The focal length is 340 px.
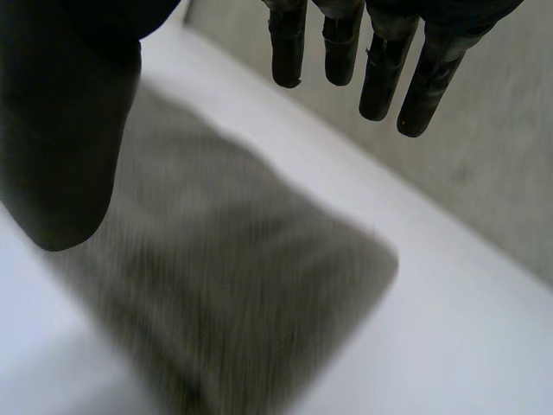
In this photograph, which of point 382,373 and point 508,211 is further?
point 508,211

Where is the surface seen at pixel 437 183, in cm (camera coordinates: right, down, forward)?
(30.3, -3.9, 62.7)

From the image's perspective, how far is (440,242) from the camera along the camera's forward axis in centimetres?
51.3

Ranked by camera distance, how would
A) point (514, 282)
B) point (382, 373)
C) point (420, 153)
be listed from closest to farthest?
point (382, 373)
point (514, 282)
point (420, 153)

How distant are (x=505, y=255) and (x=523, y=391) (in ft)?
1.01

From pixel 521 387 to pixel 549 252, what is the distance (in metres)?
0.31

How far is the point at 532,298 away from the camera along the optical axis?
1.636 feet

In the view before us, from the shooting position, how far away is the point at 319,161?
0.56 meters

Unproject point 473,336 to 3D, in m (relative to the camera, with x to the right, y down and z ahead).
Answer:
(0.220, 0.145, 0.371)

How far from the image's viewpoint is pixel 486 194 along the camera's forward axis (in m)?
0.59

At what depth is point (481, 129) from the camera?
57.3 cm

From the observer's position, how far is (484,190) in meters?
0.59

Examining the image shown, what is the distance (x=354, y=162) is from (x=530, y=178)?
28.3 cm

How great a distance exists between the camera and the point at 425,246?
18.82 inches

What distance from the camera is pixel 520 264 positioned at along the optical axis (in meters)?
0.57

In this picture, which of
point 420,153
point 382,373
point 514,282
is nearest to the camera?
point 382,373

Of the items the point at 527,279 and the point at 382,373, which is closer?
the point at 382,373

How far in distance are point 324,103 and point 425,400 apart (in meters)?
0.58

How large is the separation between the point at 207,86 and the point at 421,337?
527 millimetres

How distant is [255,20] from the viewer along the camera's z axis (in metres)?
0.79

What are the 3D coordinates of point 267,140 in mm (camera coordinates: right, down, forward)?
(-10, -101, 539)

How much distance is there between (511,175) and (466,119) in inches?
4.67

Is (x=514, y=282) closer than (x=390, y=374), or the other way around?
(x=390, y=374)
